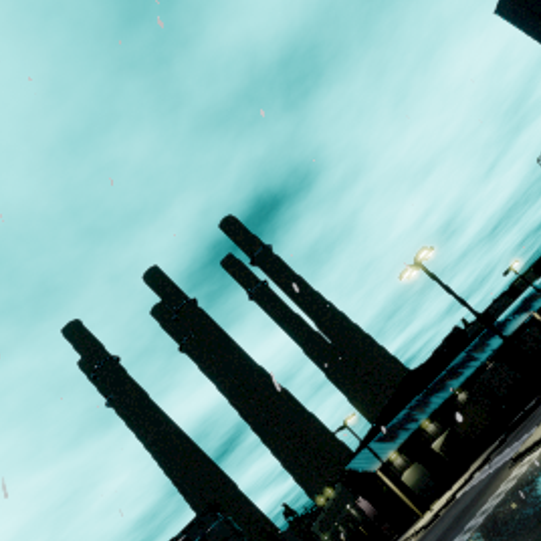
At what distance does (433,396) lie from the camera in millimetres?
61490

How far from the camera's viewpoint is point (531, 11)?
98.7 ft

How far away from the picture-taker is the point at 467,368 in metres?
62.1

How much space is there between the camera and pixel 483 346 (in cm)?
6479

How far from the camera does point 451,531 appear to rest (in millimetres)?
31181

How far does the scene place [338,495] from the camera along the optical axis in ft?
221

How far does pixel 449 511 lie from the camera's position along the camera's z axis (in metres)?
40.8

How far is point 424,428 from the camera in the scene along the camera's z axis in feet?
207

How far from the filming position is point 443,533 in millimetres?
33469
